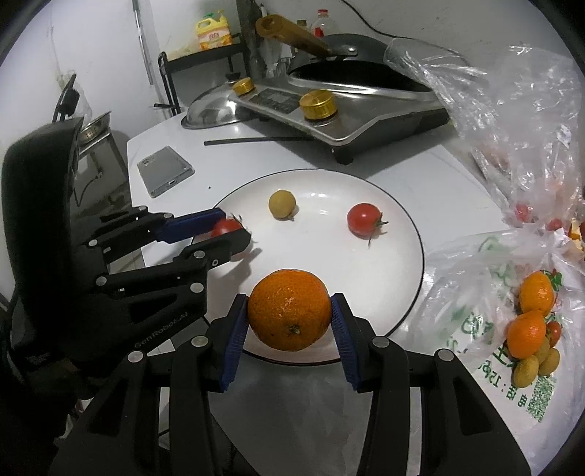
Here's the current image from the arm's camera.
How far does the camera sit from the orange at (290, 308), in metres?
0.10 metres.

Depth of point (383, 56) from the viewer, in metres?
0.28 metres.

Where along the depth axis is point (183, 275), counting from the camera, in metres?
0.11 metres.

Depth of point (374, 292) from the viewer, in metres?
0.15 metres.

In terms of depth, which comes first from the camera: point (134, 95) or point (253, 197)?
Point (253, 197).

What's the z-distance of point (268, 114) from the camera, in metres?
0.27 metres.

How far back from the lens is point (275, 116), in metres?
0.26 metres.

